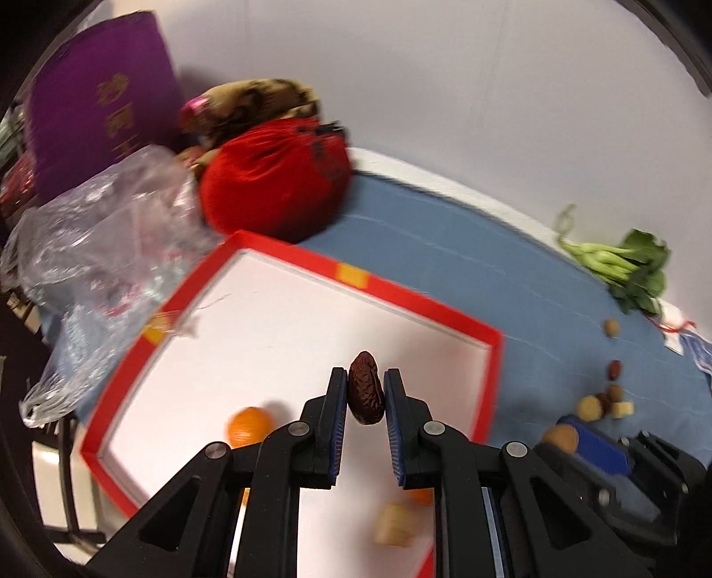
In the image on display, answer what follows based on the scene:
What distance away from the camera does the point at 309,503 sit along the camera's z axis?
14.6cm

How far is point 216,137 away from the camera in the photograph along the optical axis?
263 millimetres

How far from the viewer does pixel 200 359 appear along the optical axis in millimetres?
196

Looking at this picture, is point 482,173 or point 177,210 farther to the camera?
point 482,173

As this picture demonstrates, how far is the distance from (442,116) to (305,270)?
0.913ft

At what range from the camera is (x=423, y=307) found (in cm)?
22.7

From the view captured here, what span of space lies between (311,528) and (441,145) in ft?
1.47

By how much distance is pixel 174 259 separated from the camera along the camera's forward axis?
0.21 metres

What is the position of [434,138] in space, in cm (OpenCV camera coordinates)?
(10.1, -23.6, 32.7)

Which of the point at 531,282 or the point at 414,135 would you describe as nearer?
the point at 531,282

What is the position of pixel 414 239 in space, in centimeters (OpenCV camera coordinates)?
(5.7, -7.3, 29.0)

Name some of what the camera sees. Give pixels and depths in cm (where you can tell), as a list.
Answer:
- red bag (276, 182): 23.1 cm
- dark red date (365, 394): 11.1 cm
- pale chunk (394, 524): 13.3 cm
- red-rimmed tray (413, 300): 22.7 cm
- purple box (98, 106)
- clear plastic bag (103, 231)

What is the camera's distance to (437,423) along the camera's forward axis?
0.08 metres

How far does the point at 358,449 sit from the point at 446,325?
12.6 cm

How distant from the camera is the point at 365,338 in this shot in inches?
8.82

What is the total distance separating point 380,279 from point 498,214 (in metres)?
0.22

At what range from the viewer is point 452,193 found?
335 millimetres

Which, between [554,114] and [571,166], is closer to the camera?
[554,114]
